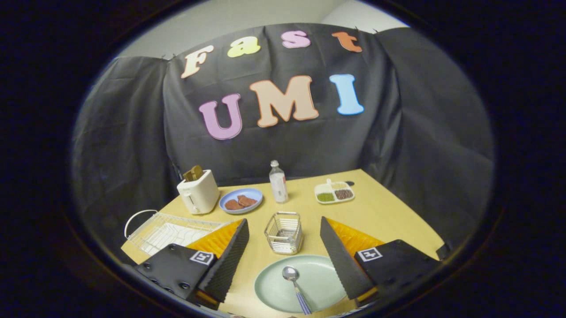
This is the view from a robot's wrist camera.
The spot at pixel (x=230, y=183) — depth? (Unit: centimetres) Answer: Its depth is about 99 cm.
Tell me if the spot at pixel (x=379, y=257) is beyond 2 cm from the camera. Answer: Yes.
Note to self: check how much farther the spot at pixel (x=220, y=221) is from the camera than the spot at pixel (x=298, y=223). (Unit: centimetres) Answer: Looks like 16 cm.
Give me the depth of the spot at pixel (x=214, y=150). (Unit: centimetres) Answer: Looks like 92 cm.
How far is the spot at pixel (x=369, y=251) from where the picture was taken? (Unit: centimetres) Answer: I'd say 6 cm.
